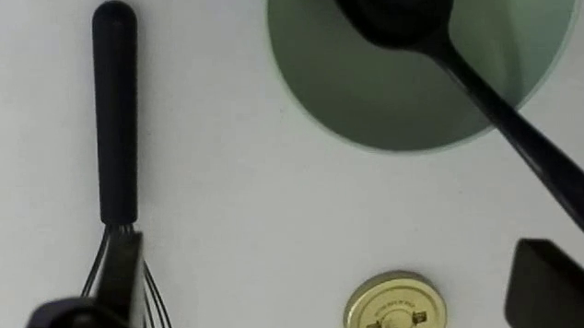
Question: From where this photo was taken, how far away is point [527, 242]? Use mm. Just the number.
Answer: 163

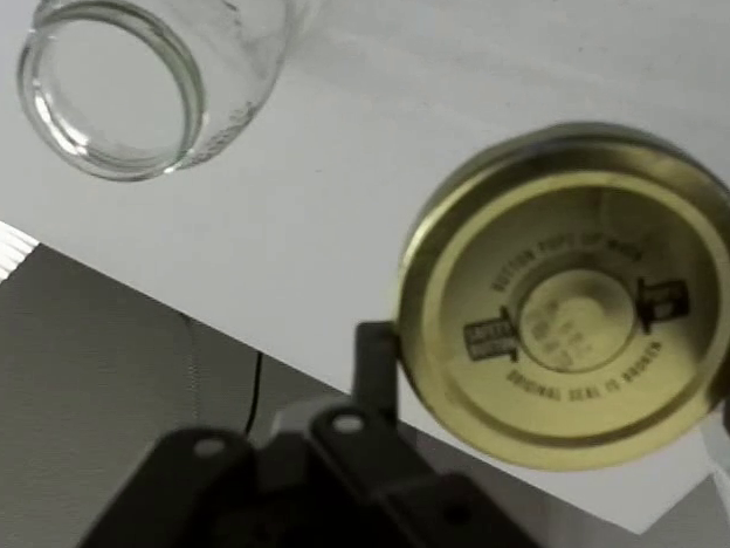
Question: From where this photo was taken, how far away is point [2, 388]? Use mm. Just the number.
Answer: 933

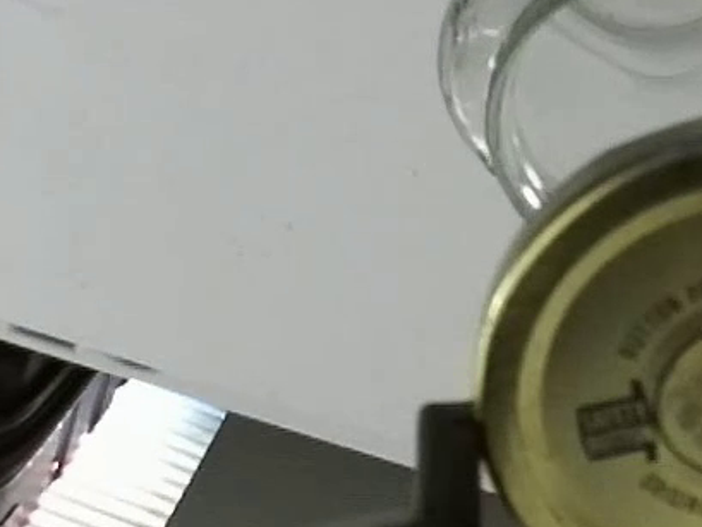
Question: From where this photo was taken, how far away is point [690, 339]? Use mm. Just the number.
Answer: 144

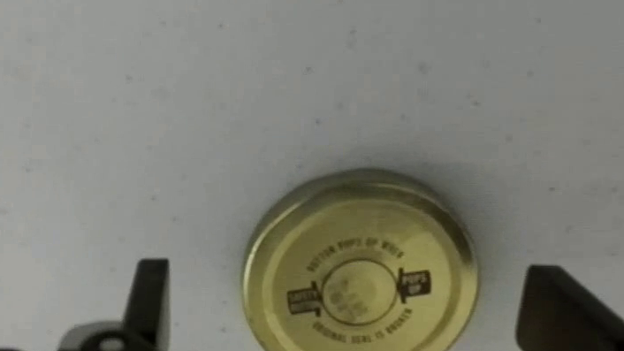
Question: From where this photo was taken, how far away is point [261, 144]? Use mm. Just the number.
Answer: 176

